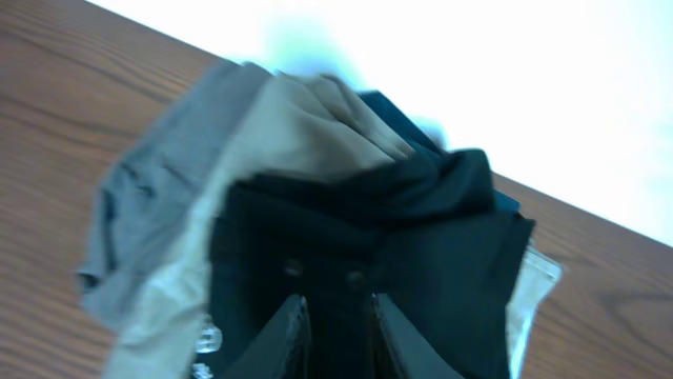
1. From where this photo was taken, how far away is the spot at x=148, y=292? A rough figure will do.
23cm
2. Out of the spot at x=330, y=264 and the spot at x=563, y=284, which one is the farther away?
The spot at x=563, y=284
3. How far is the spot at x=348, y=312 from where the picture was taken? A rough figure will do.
21cm
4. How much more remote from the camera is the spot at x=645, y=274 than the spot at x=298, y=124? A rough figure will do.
15cm
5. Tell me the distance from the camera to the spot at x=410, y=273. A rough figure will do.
21cm
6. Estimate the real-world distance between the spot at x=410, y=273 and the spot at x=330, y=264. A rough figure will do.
5cm
